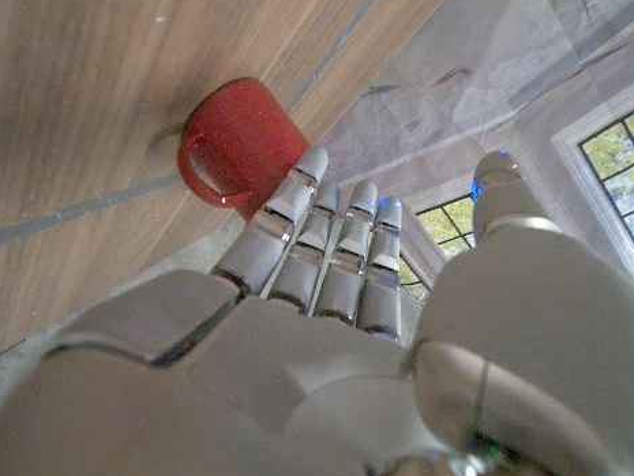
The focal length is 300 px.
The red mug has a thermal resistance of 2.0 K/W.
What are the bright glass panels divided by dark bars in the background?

They are windows.

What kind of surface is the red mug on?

The red mug is on a wooden surface.

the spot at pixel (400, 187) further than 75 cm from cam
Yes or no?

no

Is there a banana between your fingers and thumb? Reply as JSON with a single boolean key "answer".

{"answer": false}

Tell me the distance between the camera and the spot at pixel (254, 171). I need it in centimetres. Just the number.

21.7

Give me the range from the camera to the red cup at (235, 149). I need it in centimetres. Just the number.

21.9

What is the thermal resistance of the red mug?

2.0 K/W

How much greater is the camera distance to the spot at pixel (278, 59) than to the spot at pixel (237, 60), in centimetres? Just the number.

3.5

